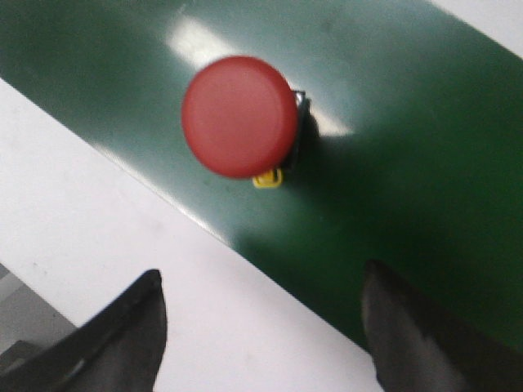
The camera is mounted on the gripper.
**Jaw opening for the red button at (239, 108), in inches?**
1.3 in

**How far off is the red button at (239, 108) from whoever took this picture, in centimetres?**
11.1 cm

